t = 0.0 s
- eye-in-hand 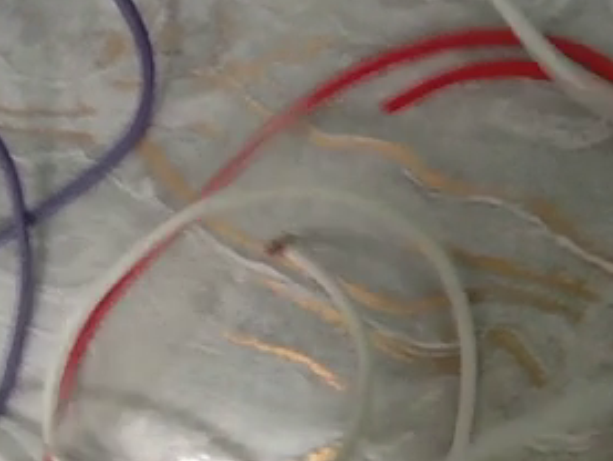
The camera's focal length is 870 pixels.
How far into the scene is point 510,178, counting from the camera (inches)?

3.9 inches

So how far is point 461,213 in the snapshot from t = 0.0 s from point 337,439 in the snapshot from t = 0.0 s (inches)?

1.3 inches

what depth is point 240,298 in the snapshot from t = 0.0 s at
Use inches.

4.5 inches

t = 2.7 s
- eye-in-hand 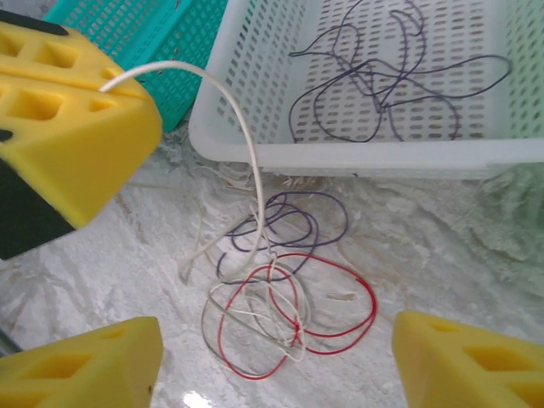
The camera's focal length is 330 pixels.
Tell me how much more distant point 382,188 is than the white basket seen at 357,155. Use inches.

3.8 inches

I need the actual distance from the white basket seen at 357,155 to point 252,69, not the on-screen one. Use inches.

6.6 inches

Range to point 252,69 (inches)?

12.3 inches

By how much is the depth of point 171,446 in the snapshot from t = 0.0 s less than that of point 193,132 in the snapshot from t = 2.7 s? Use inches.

5.3 inches

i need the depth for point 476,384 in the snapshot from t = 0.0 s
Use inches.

4.1 inches

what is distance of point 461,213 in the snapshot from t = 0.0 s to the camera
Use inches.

4.0 inches

